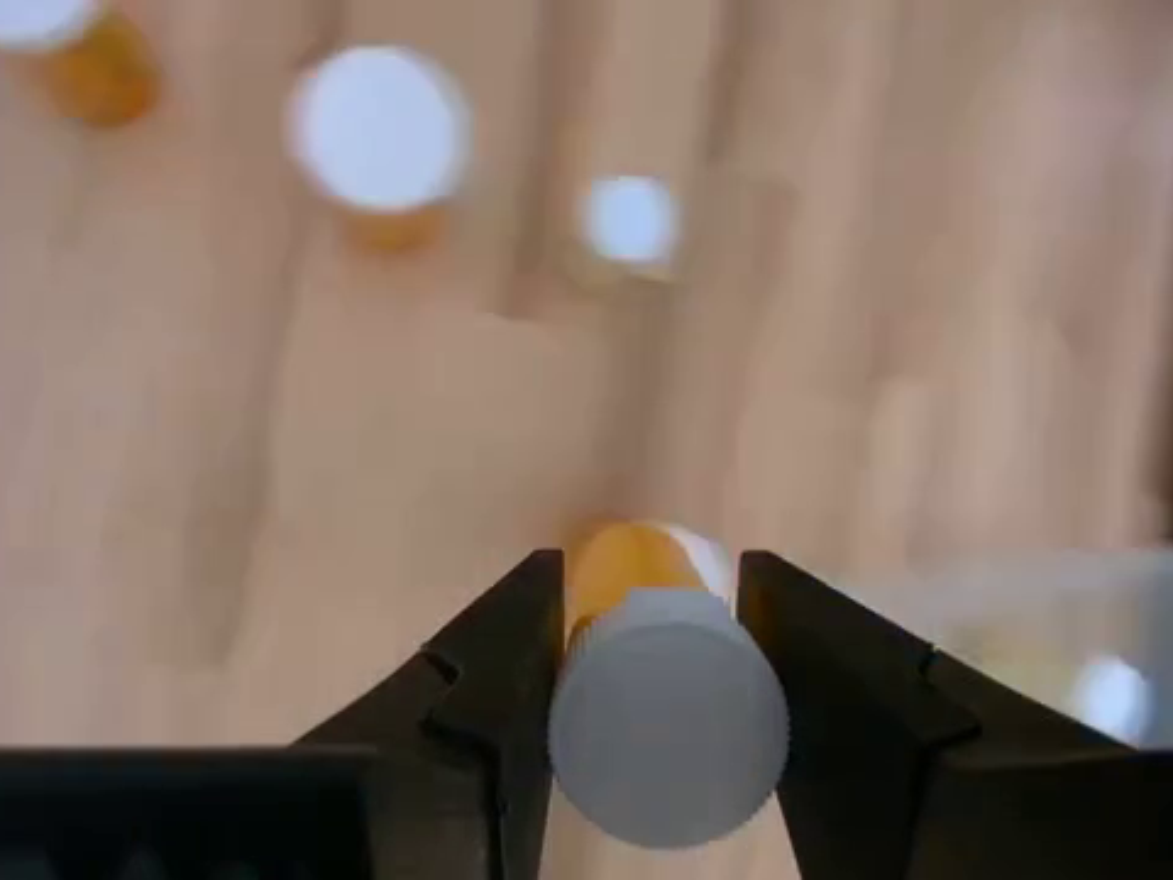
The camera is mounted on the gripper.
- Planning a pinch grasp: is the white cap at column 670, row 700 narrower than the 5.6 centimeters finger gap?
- Yep
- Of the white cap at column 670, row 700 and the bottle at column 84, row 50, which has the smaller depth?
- The white cap, it seems.
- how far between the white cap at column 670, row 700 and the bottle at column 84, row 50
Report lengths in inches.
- Best guess: 9.4 inches.
